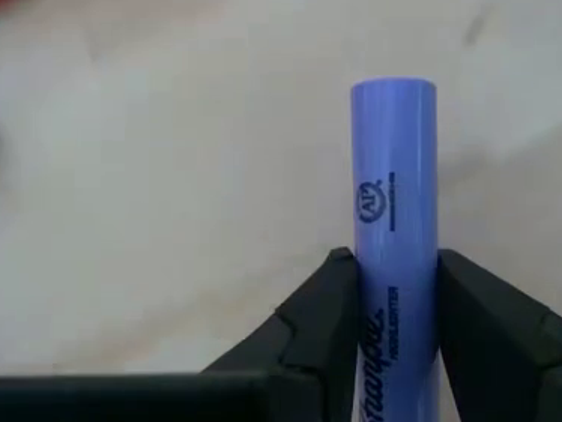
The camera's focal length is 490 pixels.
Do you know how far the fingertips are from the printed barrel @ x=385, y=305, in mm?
19
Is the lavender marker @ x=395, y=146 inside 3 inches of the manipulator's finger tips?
yep
